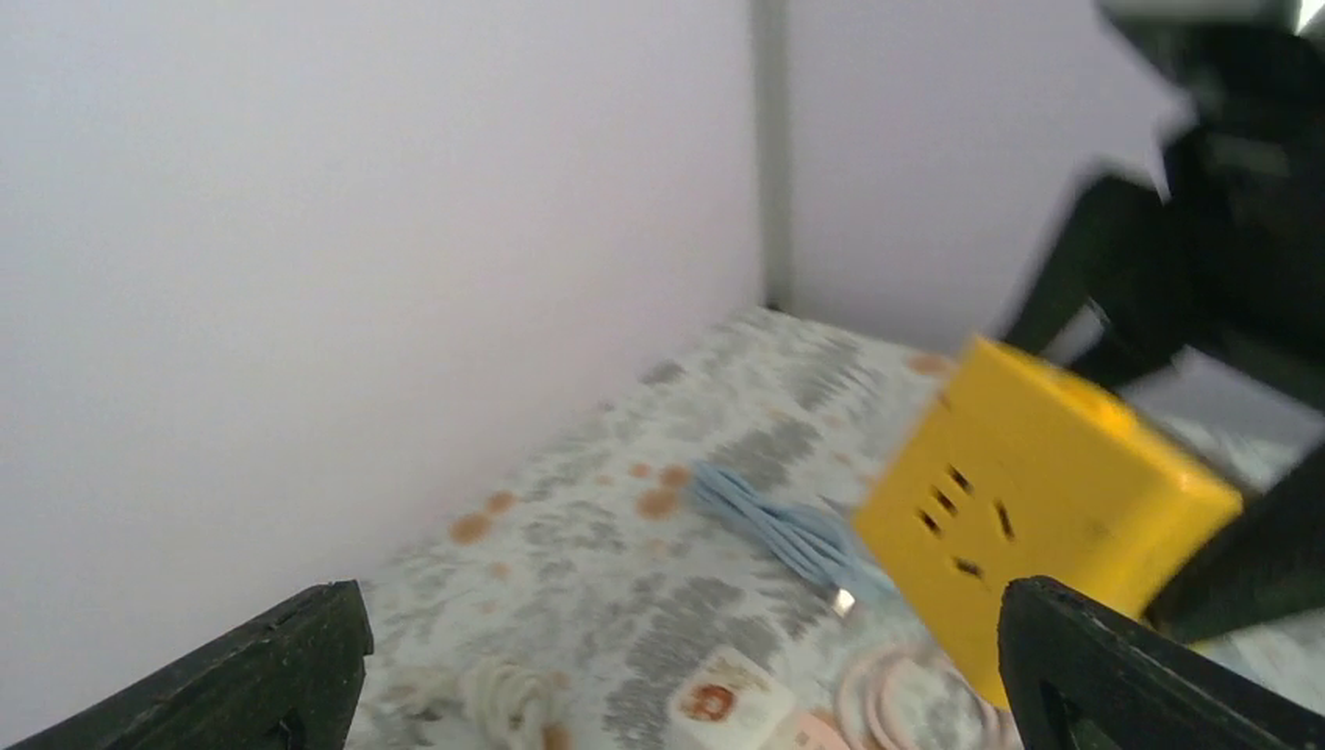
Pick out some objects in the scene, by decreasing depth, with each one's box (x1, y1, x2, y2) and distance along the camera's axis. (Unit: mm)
blue cable bundle: [691, 462, 897, 602], 551 mm
pink cable: [834, 645, 1019, 750], 476 mm
beige cable bundle: [397, 655, 566, 750], 448 mm
white square box: [667, 647, 795, 750], 379 mm

